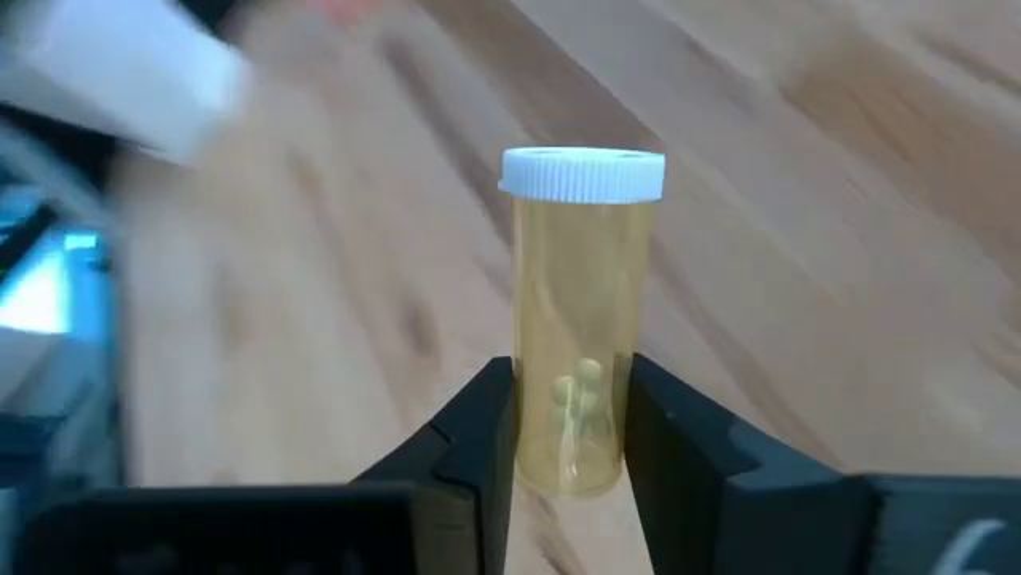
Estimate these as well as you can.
The length of the white cap located at 551,174 is about 2.6 cm.
The picture puts the white cap located at 551,174 at a depth of 7.9 cm.
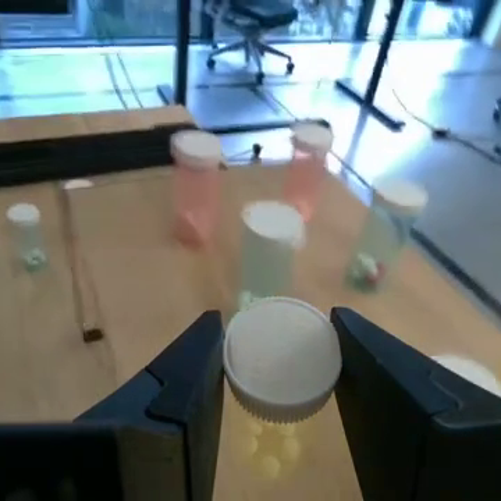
The length of the pink medicine bottle located at 195,146 is about 6.6 cm.
The picture puts the white cap located at 281,361 at a depth of 9.1 cm.
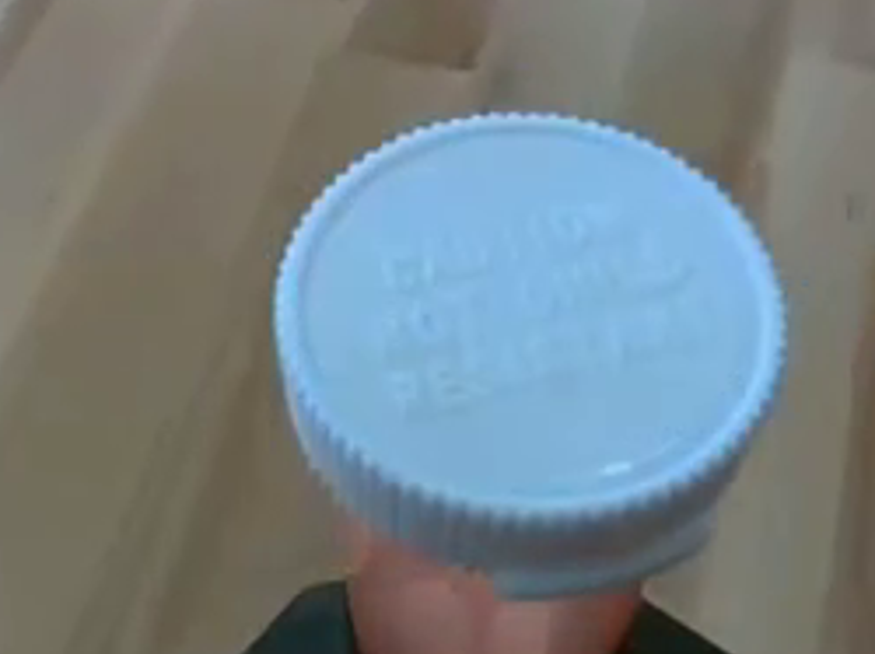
The picture puts the white cap at a depth of 5.9 cm.
